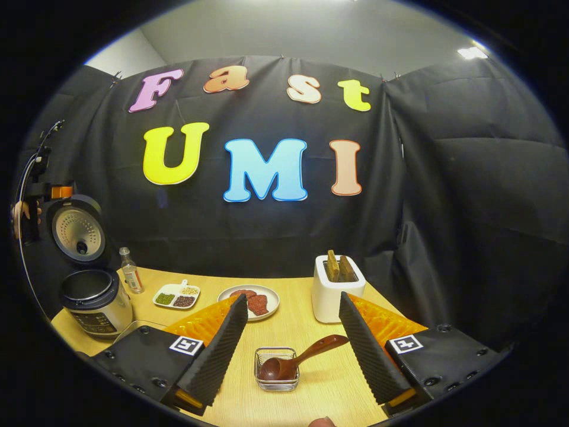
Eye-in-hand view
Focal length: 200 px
[request] Quick one: pixel <313, 242> or pixel <170, 324>, which is farther out from the camera?
(A) pixel <313, 242>
(B) pixel <170, 324>
[reply] A
[request] Please determine how far apart pixel <170, 324> and pixel <325, 146> are.
(A) 101.2 cm
(B) 424.3 cm
(C) 207.3 cm
[reply] A
[request] Now find how far pixel <144, 149> is from pixel <359, 285>.
(A) 72.5 cm
(B) 104.9 cm
(C) 50.1 cm
[reply] B
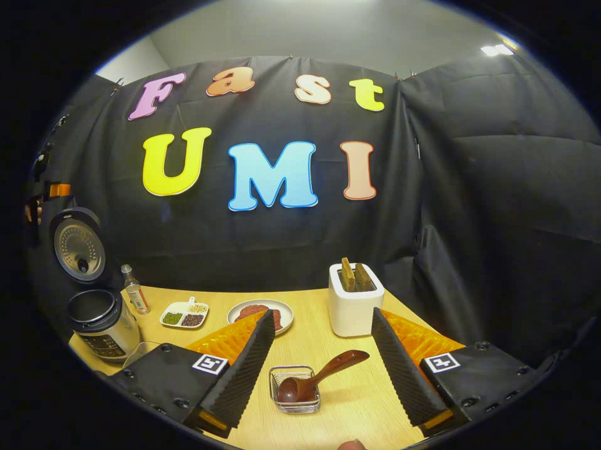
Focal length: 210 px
[request] Quick one: pixel <161, 270> or pixel <462, 293>, which is farther out from the camera?
(A) pixel <462, 293>
(B) pixel <161, 270>
[reply] B
[request] Please determine how far apart pixel <210, 348> and pixel <161, 270> are.
(A) 87.6 cm
(B) 58.8 cm
(C) 39.4 cm
(D) 26.5 cm
[reply] A
[request] Now find how far pixel <462, 293> is from pixel <313, 145>.
(A) 50.4 cm
(B) 97.1 cm
[reply] B
